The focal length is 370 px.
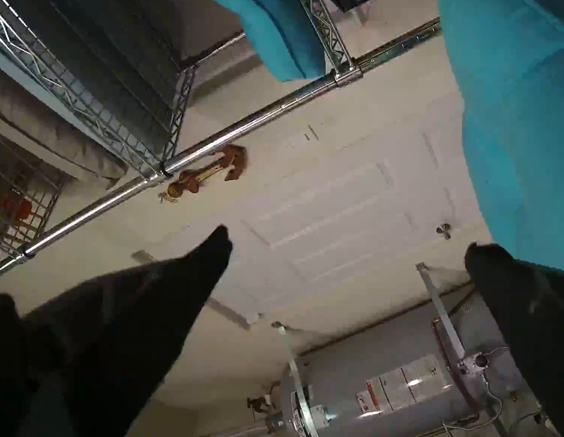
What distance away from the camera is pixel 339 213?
5.081 feet

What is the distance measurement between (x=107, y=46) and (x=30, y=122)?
0.20 metres

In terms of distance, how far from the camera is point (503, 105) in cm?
20.3

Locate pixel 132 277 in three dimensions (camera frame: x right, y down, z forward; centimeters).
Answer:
(-3.5, 1.4, 8.9)

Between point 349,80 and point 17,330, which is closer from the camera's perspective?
point 17,330

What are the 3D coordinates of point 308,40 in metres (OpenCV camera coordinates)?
(0.029, -0.230, 0.448)

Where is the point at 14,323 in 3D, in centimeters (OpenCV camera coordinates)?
(-5.0, 2.0, 6.7)

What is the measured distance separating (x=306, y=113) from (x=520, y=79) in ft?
3.21

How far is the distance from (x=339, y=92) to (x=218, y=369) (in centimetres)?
203.1

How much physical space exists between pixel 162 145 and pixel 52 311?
2.203ft

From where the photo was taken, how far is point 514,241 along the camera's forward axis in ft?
1.27

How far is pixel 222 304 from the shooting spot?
1.97 meters

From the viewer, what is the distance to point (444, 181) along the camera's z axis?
1.46m

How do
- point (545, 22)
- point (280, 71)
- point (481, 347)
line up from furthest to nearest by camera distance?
point (481, 347)
point (280, 71)
point (545, 22)

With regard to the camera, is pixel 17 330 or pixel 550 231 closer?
pixel 17 330

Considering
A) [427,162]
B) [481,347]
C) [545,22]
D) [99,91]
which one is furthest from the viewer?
[481,347]

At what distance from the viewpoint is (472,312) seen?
171.9 cm

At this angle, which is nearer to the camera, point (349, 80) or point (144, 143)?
point (349, 80)

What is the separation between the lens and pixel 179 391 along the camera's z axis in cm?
269.4

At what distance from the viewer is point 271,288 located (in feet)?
6.23

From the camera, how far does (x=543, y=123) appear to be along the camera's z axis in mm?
168

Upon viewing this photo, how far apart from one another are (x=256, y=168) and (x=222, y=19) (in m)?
0.51

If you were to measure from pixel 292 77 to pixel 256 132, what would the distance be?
0.69 metres
